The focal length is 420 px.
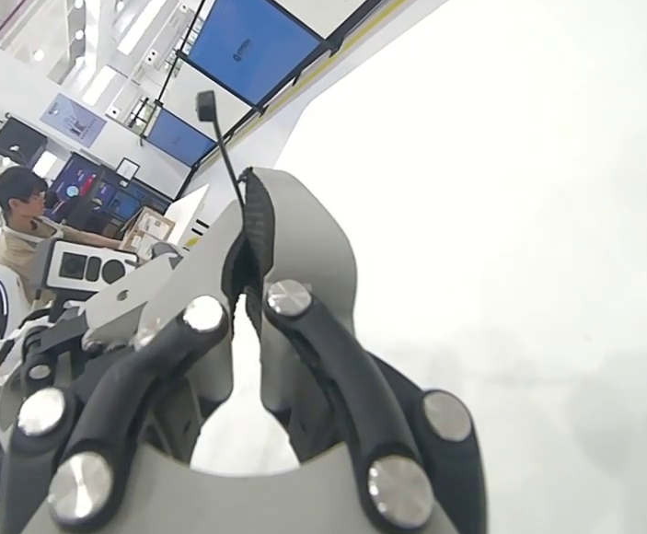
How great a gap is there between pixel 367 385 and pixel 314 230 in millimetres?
42

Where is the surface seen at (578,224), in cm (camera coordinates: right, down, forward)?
(12.8, -2.5, 22.4)

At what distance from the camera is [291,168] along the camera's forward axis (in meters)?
0.625

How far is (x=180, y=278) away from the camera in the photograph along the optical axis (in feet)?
0.320

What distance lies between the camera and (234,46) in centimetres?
279.0

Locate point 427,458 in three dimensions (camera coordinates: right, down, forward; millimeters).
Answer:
(16, 29, 73)

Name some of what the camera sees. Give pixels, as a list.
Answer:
- zip tie (221,146)

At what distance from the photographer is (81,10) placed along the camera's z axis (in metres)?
4.540

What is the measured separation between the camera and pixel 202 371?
0.084 metres

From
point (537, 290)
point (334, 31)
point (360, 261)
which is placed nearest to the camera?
point (537, 290)

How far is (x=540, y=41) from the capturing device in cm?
29.8

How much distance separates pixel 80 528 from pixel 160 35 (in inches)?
244.90

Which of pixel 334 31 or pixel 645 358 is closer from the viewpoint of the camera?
pixel 645 358

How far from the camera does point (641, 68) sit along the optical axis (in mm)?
227

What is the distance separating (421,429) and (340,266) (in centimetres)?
3.9

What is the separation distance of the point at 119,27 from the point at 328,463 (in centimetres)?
632.1

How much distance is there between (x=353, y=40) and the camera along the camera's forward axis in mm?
2496

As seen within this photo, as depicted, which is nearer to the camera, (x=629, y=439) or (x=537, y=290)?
(x=629, y=439)
